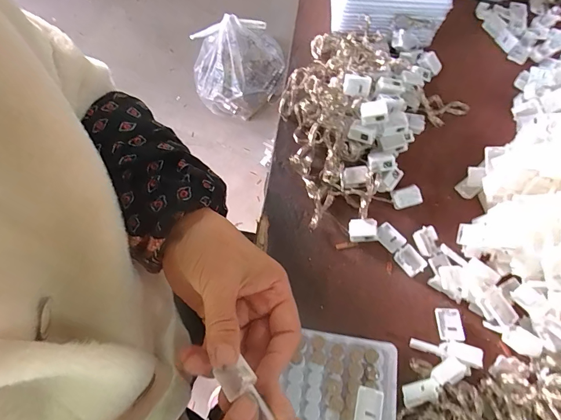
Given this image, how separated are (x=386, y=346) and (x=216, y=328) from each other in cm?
15.4

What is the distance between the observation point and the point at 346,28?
456 mm

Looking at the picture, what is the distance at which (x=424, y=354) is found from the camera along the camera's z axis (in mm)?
317

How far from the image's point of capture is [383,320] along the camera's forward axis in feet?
1.102

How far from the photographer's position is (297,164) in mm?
384

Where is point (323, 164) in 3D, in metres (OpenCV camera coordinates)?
(0.048, -0.051, 0.402)

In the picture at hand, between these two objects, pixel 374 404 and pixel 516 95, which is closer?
pixel 374 404

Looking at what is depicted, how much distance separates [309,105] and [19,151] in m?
0.266

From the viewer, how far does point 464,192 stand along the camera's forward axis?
38.3 centimetres

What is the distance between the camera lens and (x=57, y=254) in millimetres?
216

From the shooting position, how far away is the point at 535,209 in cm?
31.9

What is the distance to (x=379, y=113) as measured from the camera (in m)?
0.360

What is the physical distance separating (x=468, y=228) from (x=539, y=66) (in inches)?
9.96

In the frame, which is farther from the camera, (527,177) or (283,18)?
(283,18)

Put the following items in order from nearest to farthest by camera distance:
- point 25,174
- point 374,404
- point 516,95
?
point 25,174 → point 374,404 → point 516,95

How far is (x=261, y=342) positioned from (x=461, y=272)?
7.77 inches

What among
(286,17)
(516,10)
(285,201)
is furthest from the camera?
(286,17)

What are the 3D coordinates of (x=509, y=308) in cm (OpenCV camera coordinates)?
(20.0, 8.6, 31.9)

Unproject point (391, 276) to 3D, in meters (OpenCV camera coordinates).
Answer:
(0.107, 0.064, 0.351)

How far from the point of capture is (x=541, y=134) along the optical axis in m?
0.374

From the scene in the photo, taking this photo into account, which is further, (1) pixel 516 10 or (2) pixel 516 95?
(1) pixel 516 10

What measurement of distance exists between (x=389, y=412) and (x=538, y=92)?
385mm

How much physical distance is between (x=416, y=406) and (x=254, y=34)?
48.91 inches
